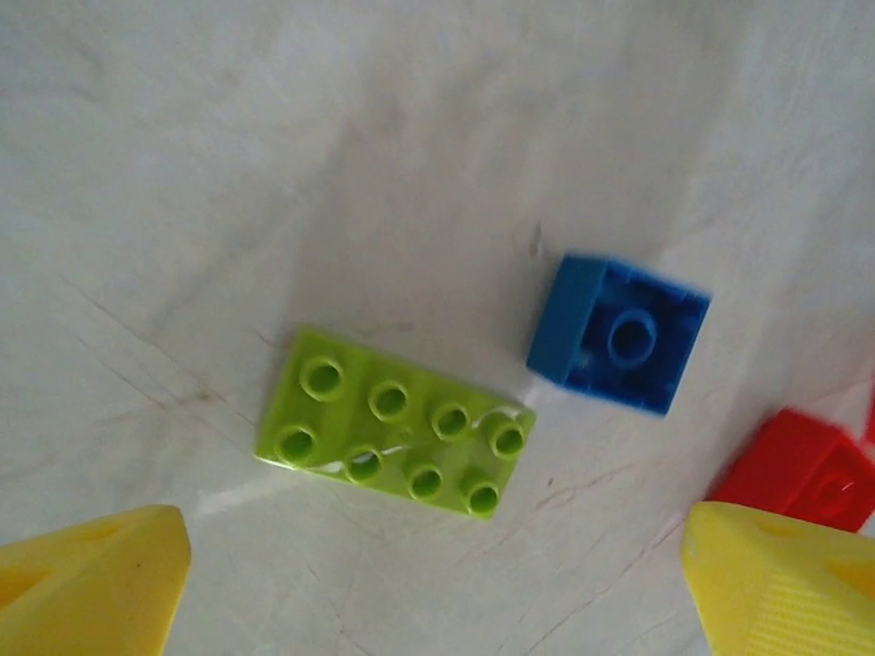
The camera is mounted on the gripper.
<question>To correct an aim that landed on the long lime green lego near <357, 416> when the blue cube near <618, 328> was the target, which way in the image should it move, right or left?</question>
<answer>Right</answer>
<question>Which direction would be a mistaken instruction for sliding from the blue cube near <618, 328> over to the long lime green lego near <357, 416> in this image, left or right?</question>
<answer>Right</answer>
